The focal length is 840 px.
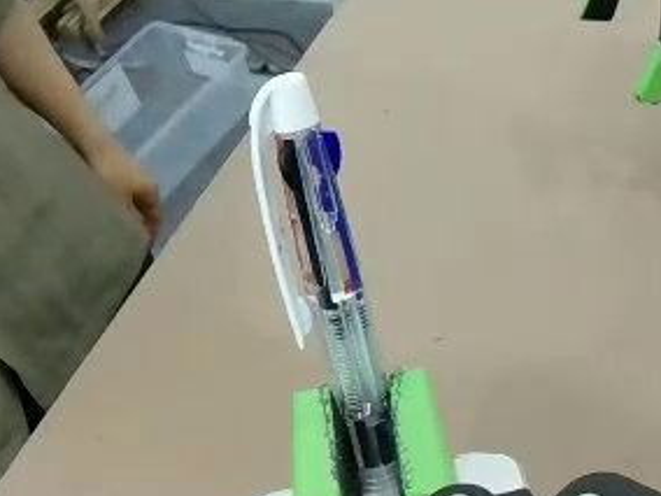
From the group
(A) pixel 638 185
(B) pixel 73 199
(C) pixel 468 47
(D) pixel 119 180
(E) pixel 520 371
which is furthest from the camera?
(D) pixel 119 180

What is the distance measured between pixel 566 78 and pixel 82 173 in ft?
1.25

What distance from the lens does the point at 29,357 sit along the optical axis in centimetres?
60.9

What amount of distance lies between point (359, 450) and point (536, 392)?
11.77 inches

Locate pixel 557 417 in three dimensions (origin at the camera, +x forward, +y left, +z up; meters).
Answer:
(0.403, -0.112, -0.086)

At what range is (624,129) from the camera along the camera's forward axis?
49.8 cm

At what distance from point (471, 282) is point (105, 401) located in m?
0.21

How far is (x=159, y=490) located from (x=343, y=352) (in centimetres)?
31.9

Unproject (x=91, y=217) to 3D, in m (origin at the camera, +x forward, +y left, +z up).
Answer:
(0.662, 0.192, 0.022)

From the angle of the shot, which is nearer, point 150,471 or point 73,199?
point 150,471

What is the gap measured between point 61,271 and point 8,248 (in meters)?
0.06

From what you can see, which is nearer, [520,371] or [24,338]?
[520,371]

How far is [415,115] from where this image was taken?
1.742 feet

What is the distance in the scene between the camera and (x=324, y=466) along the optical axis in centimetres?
11.6

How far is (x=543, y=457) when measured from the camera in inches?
15.45

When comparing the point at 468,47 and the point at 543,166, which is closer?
the point at 543,166

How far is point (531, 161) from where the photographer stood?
495mm

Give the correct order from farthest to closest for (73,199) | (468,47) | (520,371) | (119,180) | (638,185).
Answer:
(119,180) > (73,199) > (468,47) > (638,185) > (520,371)

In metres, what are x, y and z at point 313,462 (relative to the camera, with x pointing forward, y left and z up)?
(0.118, 0.002, -0.031)

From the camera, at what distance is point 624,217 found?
0.46 metres

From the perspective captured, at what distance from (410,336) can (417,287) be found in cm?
3.0

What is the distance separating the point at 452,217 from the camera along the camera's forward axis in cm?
48.3

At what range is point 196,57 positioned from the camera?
4.816ft
